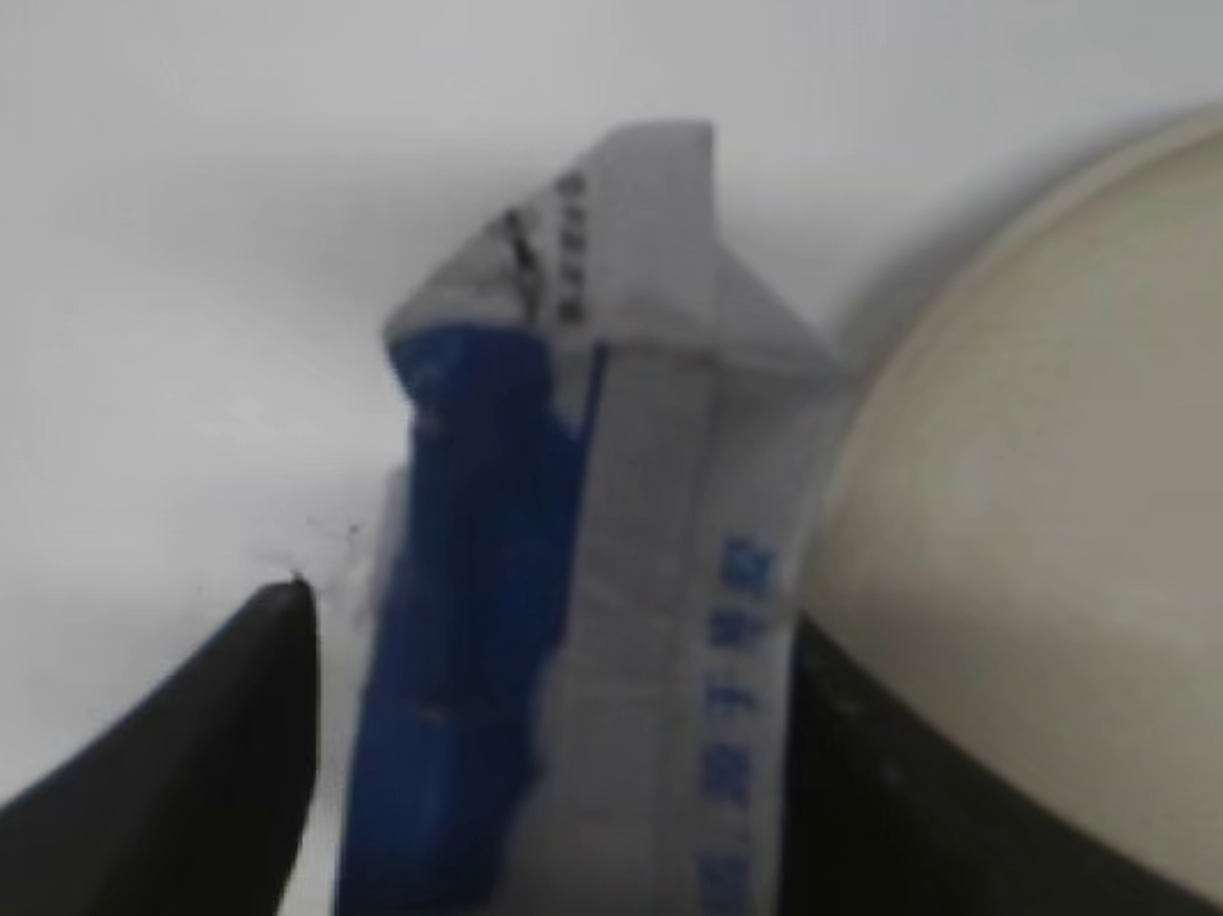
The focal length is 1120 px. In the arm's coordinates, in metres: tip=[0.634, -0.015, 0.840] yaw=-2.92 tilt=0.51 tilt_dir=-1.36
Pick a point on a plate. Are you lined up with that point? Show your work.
Plate: at (1043, 493)
Where the gripper would land: (517, 675)
Offset right in the image ≈ 0.078 m
Offset up in the image ≈ 0.022 m
Image right, in the arm's axes = (cos(yaw), sin(yaw)) = (cos(-2.92), sin(-2.92)) = (-0.976, -0.220)
Image up, in the arm's axes = (-sin(yaw), cos(yaw)) = (0.220, -0.976)
Move = offset right · image right + offset up · image up = 0.078 · (-0.976, -0.220) + 0.022 · (0.220, -0.976) = (-0.071, -0.039) m
Goal = tip + move = (0.634, -0.015) + (-0.071, -0.039) = (0.563, -0.054) m
Distance to move = √((-0.071)² + (-0.039)²) = 0.081 m
Lined up (within 0.02 m)? 0.081 ≥ 0.02, so no
